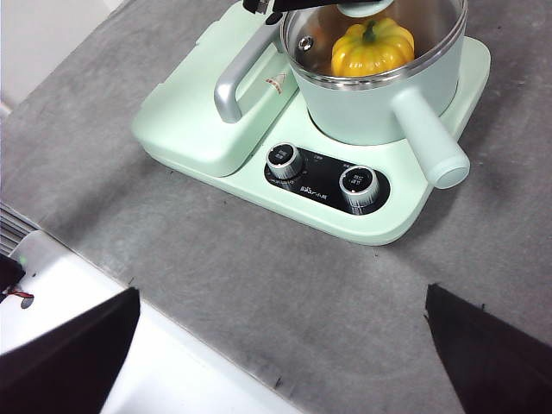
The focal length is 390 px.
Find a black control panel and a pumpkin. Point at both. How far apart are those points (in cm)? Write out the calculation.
Black control panel: pixel (323, 180), depth ≈ 37.4 cm
Pumpkin: pixel (373, 47), depth ≈ 37.3 cm
Gap across the image ≈ 13.5 cm
Depth gap = 37.4 - 37.3 = 0.1 cm
Total distance = √(gap across the image² + depth gap²) = √(13.5² + 0.1²) = 13.5 cm
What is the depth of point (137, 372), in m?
0.40
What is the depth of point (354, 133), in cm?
37.1
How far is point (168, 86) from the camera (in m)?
0.49
